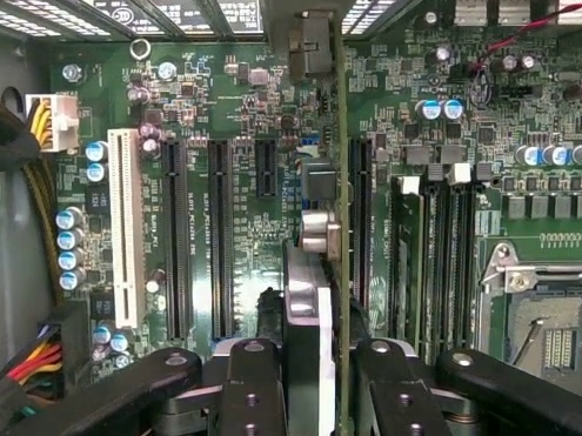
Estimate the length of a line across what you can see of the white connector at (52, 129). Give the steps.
Actual span: about 2.3 cm
Edges: (52, 94), (52, 152)
Apparent span = 152 - 94 = 58 px
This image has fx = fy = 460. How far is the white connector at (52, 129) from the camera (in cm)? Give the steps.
Depth = focal length * actual span / apparent span = 460 * 2.3 / 58 = 18.2 cm
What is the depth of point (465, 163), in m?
0.19
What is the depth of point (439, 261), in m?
0.21
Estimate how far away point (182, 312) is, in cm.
20.8
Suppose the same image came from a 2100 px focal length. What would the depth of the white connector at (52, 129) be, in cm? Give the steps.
Depth = focal length * actual span / apparent span = 2100 * 2.3 / 58 = 83.3 cm
